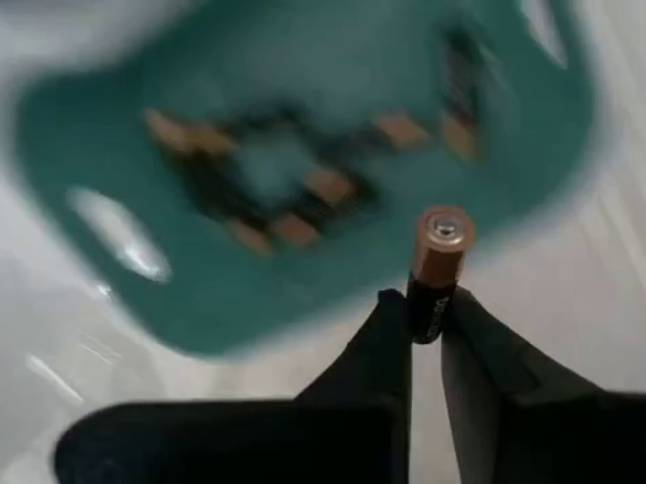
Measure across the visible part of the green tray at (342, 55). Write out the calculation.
Actual size ≈ 23.7 cm
Opposite edges: (70, 240), (573, 23)
Size in pixels = √((573 − 70)² + (240 − 23)²) = 548 px
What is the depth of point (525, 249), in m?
0.19
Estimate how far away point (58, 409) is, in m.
0.26
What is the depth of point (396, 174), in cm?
18.0
